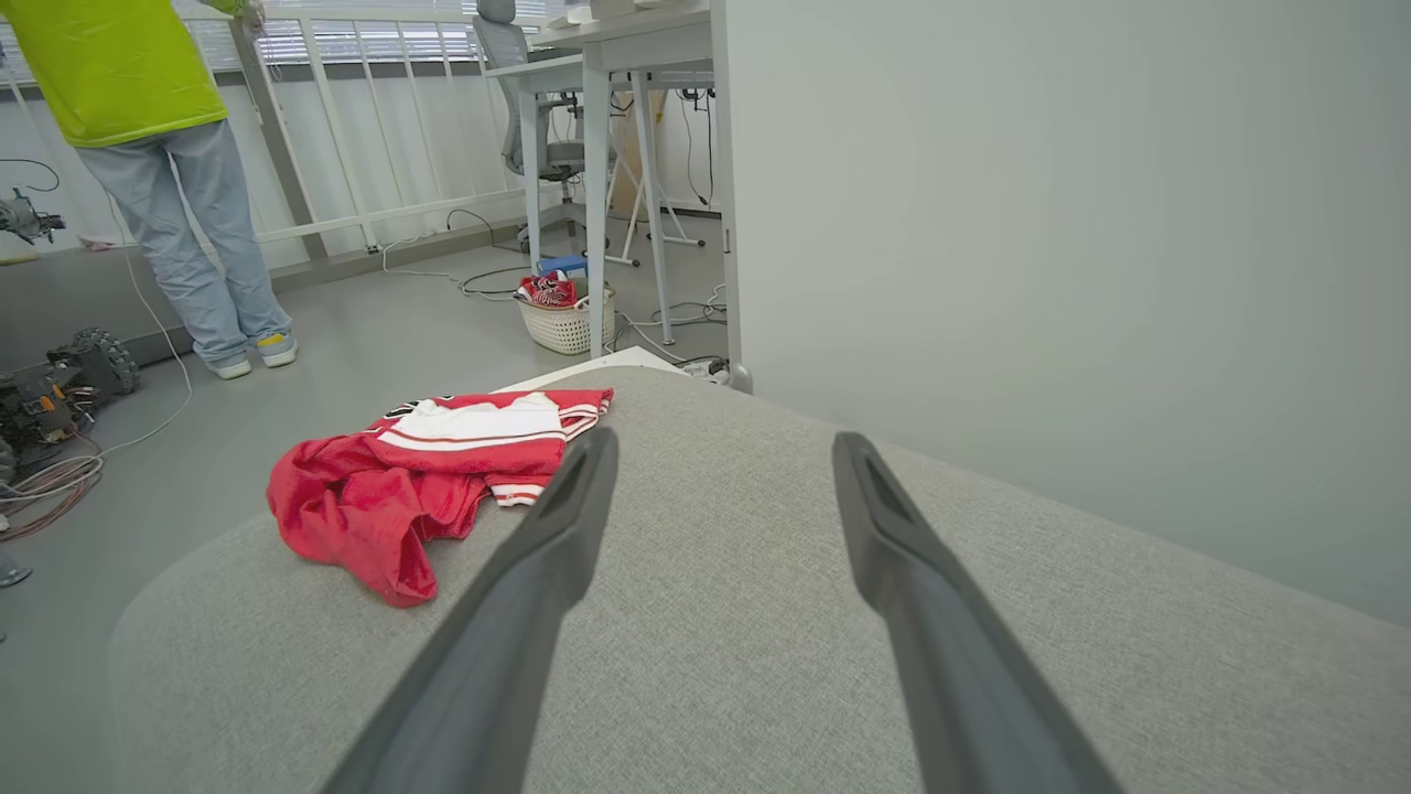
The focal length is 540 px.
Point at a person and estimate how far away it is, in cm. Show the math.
Position in the image: (165, 165)
Edges: (111, 198), (234, 136)
Apparent span = sqrt((234 - 111)^2 + (198 - 136)^2) = 138 px
Physical span: about 32.2 cm
Depth = focal length * physical span / apparent span = 540 * 32.2 / 138 = 126.0 cm
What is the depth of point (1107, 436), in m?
0.517
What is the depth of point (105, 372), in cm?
148.4
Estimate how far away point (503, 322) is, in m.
1.890
